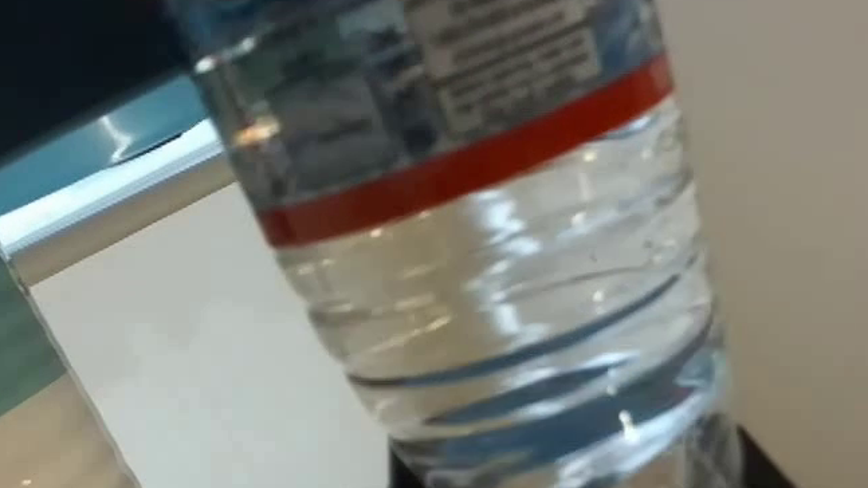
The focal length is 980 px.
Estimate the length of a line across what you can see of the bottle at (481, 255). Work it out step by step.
True size: about 5.2 cm
Edge pixels: (303, 298), (695, 205)
Size in the image = sqrt((695 - 303)^2 + (298 - 205)^2) = 403 px
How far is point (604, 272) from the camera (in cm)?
12.0
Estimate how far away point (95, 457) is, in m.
0.35
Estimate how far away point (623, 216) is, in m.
0.12
